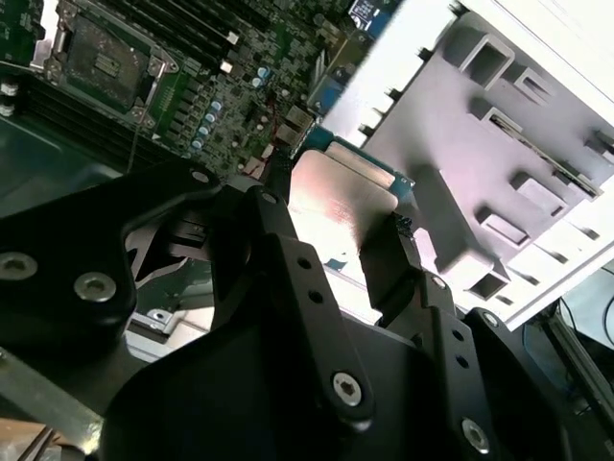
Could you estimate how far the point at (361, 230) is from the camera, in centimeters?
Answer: 15 centimeters
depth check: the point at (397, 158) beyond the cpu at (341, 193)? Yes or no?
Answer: Yes
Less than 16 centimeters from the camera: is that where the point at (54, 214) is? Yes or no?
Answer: Yes
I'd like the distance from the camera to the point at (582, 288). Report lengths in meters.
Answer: 1.35 meters
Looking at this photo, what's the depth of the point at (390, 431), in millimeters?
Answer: 65 millimeters
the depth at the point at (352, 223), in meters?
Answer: 0.15 meters
